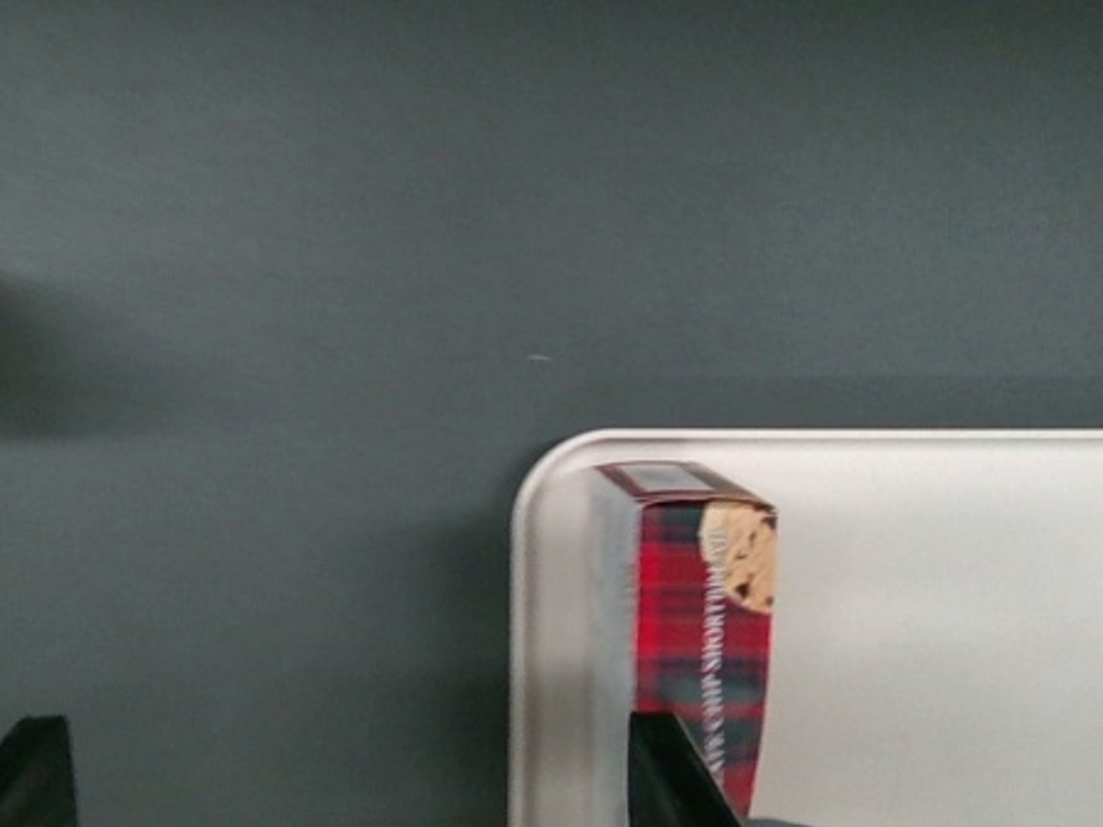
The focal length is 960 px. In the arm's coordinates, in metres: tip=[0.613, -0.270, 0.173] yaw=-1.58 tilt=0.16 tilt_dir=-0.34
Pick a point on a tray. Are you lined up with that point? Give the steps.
Tray: pixel (983, 683)
Going straight down, the gripper lands at: (351, 552)
Error right in the picture ≈ 0.230 m
Error up in the picture ≈ -0.053 m
Picture right, in the arm's axes = (cos(yaw), sin(yaw)) = (cos(-1.58), sin(-1.58)) = (-0.009, -1.000)
Picture up, in the arm's axes = (-sin(yaw), cos(yaw)) = (1.000, -0.009)
Move = error right × picture right + error up × picture up = 0.230 × (-0.009, -1.000) + (-0.053) × (1.000, -0.009) = (-0.055, -0.230) m
New position = tip + move = (0.613, -0.270) + (-0.055, -0.230) = (0.558, -0.500) m
Length of the move = √((-0.055)² + (-0.230)²) = 0.236 m
Lined up (within 0.02 m)? 0.236 ≥ 0.02, so no
